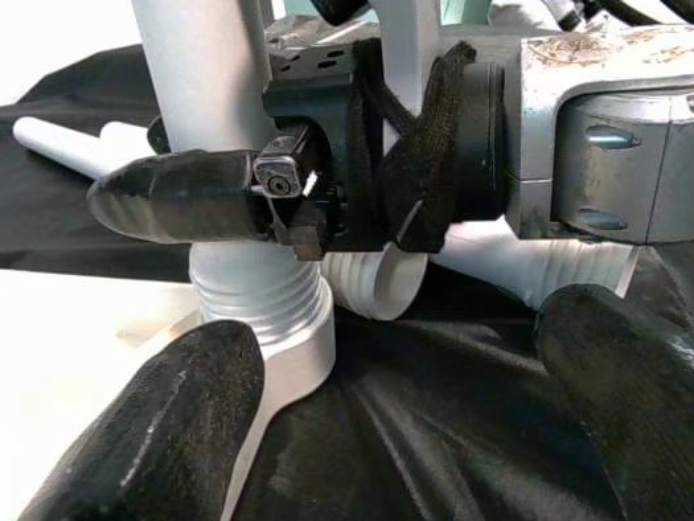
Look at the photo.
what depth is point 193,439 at 2.8 inches
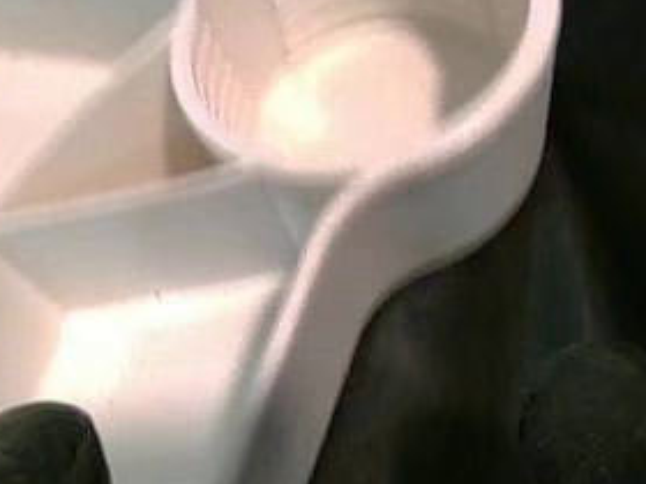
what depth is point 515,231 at 6.2 inches
